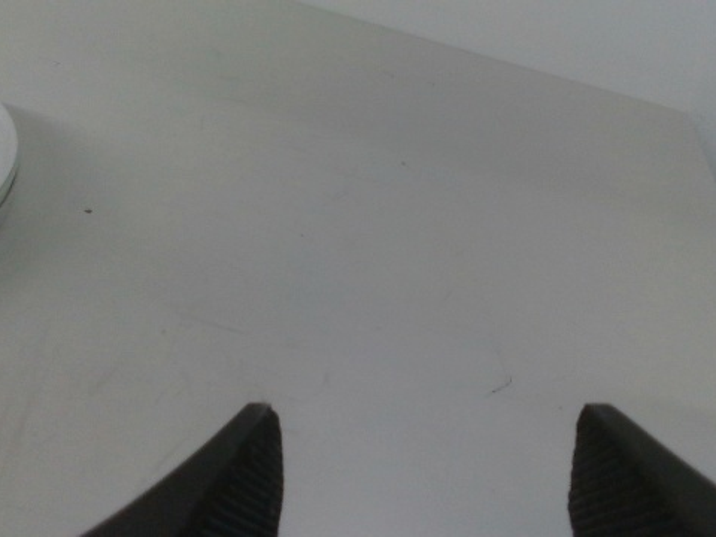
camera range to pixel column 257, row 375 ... 27.3 cm
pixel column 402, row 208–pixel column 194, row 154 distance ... 12.2 cm
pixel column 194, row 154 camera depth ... 39.2 cm
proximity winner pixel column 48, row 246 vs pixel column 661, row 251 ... pixel column 48, row 246
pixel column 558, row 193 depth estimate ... 44.1 cm
